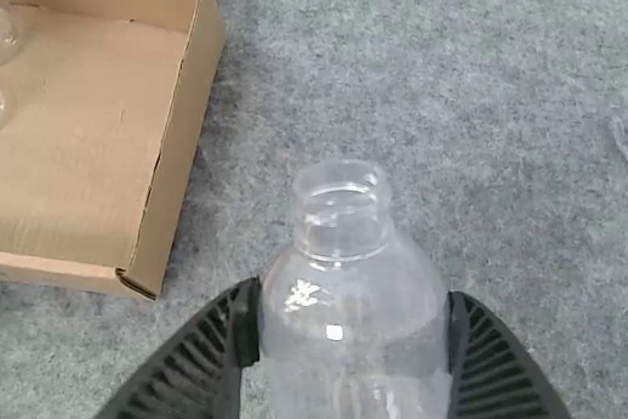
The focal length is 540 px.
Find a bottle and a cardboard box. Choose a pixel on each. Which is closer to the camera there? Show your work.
Bottle: pixel (354, 318), depth ≈ 12.5 cm
Cardboard box: pixel (68, 199), depth ≈ 27.5 cm
Comparison: 12.5 < 27.5
Closer to the camera: bottle
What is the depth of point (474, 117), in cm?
30.6
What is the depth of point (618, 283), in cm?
27.8
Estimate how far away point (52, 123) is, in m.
0.289
